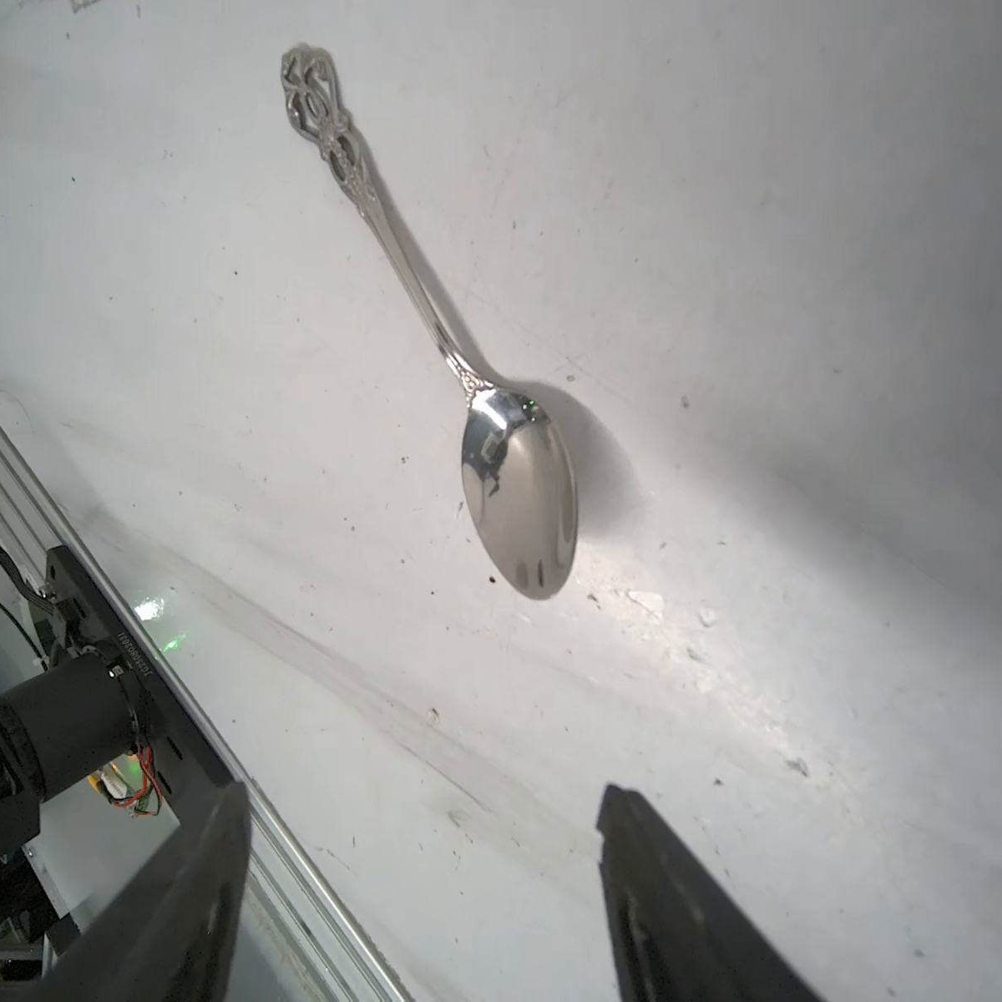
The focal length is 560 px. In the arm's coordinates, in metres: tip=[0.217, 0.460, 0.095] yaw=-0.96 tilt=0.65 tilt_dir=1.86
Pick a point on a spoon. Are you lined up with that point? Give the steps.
Spoon: at (424, 304)
Where the gripper would land if it went straight down: (592, 630)
Gap right in the picture ≈ -0.053 m
Gap up in the picture ≈ 0.082 m
Picture right, in the arm's axes = (cos(yaw), sin(yaw)) = (cos(-0.96), sin(-0.96)) = (0.574, -0.819)
Picture up, in the arm's axes = (-sin(yaw), cos(yaw)) = (0.819, 0.574)
Move = gap right × picture right + gap up × picture up = -0.053 × (0.574, -0.819) + 0.082 × (0.819, 0.574) = (0.037, 0.090) m
New position = tip + move = (0.217, 0.460) + (0.037, 0.090) = (0.254, 0.550) m
Length of the move = √(0.037² + 0.090²) = 0.097 m
Lined up (within 0.02 m)? 0.097 ≥ 0.02, so no
